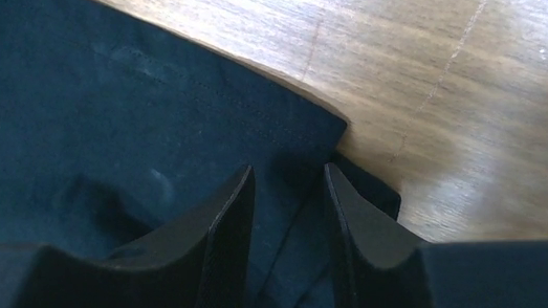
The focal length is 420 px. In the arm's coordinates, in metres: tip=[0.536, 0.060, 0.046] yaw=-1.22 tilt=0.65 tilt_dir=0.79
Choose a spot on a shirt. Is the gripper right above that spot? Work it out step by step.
Shirt: pixel (124, 96)
Where the gripper would land: (303, 155)
Gap right in the picture ≈ -0.081 m
Gap up in the picture ≈ 0.019 m
Picture right, in the arm's axes = (cos(yaw), sin(yaw)) = (cos(-1.22), sin(-1.22)) = (0.344, -0.939)
Picture up, in the arm's axes = (-sin(yaw), cos(yaw)) = (0.939, 0.344)
Move = gap right * picture right + gap up * picture up = -0.081 * (0.344, -0.939) + 0.019 * (0.939, 0.344) = (-0.010, 0.083) m
New position = tip + move = (0.536, 0.060) + (-0.010, 0.083) = (0.526, 0.143) m
Length of the move = sqrt((-0.010)^2 + 0.083^2) = 0.084 m
Lined up (within 0.02 m)? 0.084 >= 0.02, so no
